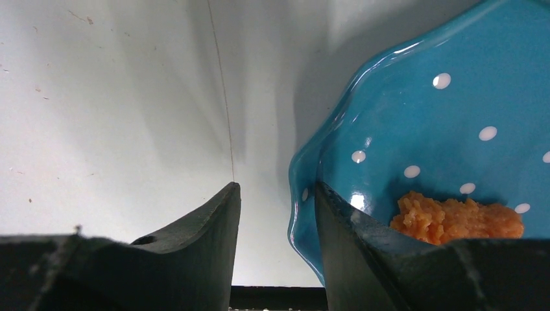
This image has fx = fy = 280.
Length of the straight line joining the food at 454,217 and the spot at pixel 122,81, in m?

0.171

Checking: how far is the plate at 416,123 from my camera right now, in m?

0.126

Estimate the distance from the camera to the counter at 117,97. I need it in m.

0.137

